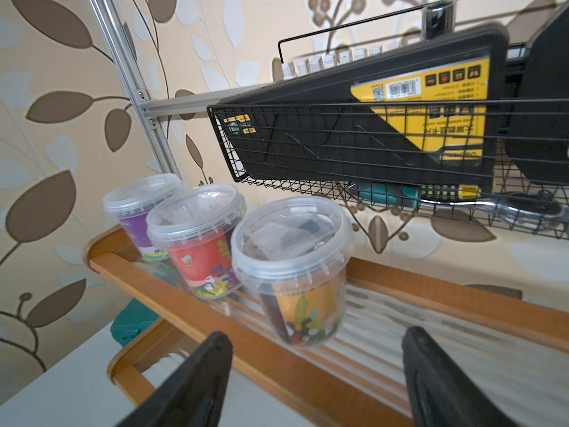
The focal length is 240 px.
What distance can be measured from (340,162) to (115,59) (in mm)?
658

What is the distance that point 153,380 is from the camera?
309 mm

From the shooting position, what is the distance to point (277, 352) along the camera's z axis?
5.66 inches

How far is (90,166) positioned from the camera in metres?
0.60

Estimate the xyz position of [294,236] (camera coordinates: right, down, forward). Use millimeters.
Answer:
(7, 12, 135)

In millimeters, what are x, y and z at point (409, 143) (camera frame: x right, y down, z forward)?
(92, -48, 164)

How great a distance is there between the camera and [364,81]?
0.508 ft

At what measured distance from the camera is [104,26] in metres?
0.57

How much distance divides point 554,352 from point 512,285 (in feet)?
0.94

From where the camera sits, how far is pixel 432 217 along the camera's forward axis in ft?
1.14

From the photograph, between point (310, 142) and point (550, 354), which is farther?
point (310, 142)

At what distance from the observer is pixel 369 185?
20.4cm

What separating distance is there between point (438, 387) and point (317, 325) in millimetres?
71

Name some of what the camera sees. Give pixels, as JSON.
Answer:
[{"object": "clear lidded plastic seed container", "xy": [291, 270]}]

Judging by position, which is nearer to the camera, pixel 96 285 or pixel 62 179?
pixel 62 179

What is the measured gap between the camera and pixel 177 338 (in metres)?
0.35

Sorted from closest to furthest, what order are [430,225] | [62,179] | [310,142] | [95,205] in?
1. [310,142]
2. [430,225]
3. [62,179]
4. [95,205]

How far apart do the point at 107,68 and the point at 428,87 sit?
71.6cm
